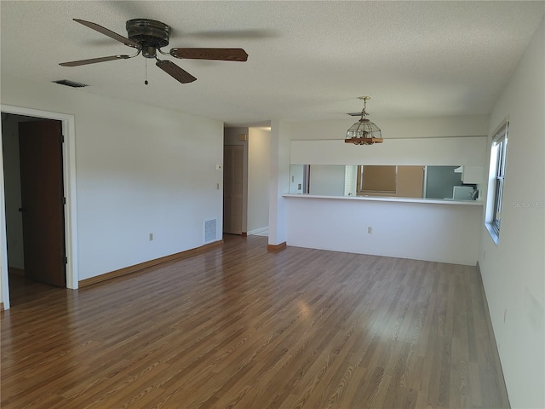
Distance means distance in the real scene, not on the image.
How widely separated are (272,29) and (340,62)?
34.0 inches

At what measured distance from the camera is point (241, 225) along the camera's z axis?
809 cm

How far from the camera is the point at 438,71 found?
10.3 feet

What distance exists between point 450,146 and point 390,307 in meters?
3.10

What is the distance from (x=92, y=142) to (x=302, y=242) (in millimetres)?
4015

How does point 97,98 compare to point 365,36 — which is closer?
point 365,36

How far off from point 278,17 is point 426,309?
10.4 ft

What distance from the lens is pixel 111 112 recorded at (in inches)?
183

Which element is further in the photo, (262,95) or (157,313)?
(262,95)

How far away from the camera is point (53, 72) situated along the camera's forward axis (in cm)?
345

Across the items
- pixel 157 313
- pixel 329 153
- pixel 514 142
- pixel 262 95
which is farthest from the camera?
pixel 329 153

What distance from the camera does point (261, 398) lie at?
89.7 inches

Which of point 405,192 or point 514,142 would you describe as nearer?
point 514,142

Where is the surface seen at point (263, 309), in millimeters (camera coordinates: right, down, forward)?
(-93, 1093, 3730)

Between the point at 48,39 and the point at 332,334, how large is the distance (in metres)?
3.22

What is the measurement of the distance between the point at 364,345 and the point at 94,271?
339 centimetres

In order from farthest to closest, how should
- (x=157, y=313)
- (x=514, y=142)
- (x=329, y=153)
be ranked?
(x=329, y=153) → (x=157, y=313) → (x=514, y=142)

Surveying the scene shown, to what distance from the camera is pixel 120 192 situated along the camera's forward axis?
4828mm

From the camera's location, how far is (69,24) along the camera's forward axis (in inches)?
90.7

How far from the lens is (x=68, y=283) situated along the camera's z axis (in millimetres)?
4305

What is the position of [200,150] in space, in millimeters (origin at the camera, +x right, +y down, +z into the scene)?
(-1253, -942, 6250)

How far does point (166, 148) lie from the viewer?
553cm

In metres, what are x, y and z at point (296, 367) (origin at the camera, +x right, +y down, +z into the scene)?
(0.18, 1.20, 2.64)
